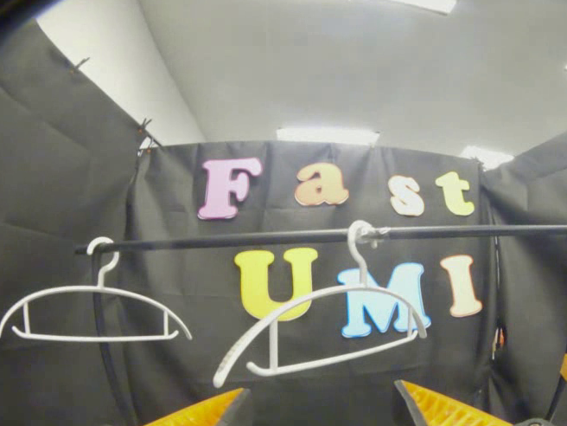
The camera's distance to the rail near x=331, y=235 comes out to 0.39m.
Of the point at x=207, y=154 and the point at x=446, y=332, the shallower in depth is the point at x=446, y=332.
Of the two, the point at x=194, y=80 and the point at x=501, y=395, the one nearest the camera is the point at x=501, y=395.
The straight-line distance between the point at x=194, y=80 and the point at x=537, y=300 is 3.38m.
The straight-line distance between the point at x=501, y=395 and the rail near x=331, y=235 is 1.25m.
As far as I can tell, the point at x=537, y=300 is 0.70m from the camera.
